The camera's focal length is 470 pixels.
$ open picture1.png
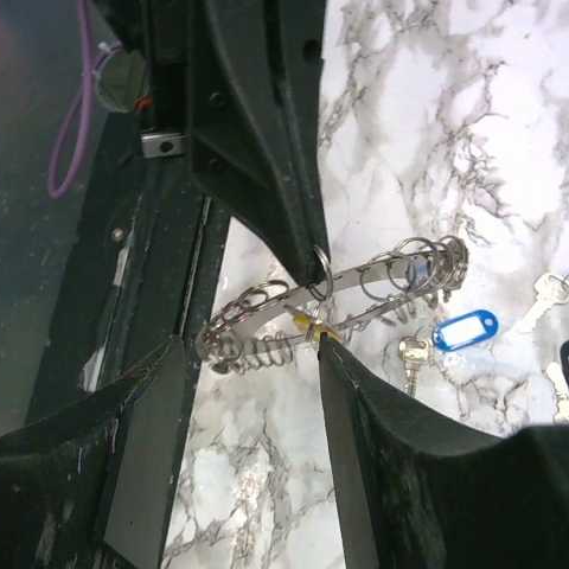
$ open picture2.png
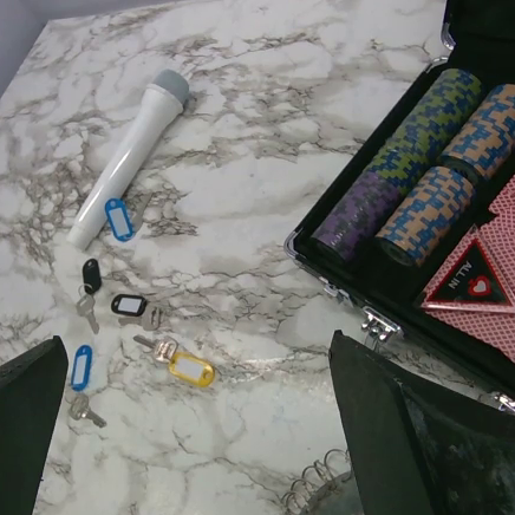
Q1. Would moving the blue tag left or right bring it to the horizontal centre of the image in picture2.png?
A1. right

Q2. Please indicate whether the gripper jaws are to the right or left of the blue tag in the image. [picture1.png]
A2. left

